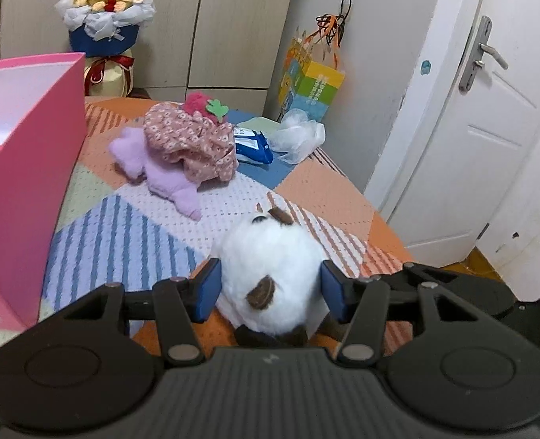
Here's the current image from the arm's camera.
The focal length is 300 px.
Could you check if pixel (517, 259) is closer to the camera than 20 in?
1) Yes 2) No
Answer: 2) No
Looking at this photo, what's the depth of pixel (282, 77)?
1) 75.9 in 2) 34.9 in
Answer: 2) 34.9 in
I'm checking: pixel (89, 18) further than 8.5 in from the camera?
1) Yes 2) No
Answer: 1) Yes
Now find how far pixel (89, 18) is from pixel (281, 64).
1) 30.5 in 2) 19.5 in 3) 47.7 in
Answer: 1) 30.5 in
Please determine how far apart pixel (488, 72) and pixel (517, 259) are.
1) 18.6 in 2) 84.2 in 3) 39.5 in 4) 179.4 in
Answer: 3) 39.5 in
How far is pixel (458, 284) to pixel (352, 223)?
1) 7.2 in 2) 10.6 in 3) 3.3 in 4) 4.8 in
Answer: 1) 7.2 in
I'd like to know how much farther pixel (281, 64) is than pixel (352, 223) from where the camera is.
1) 14.8 in 2) 7.6 in 3) 29.1 in 4) 3.8 in
Answer: 3) 29.1 in
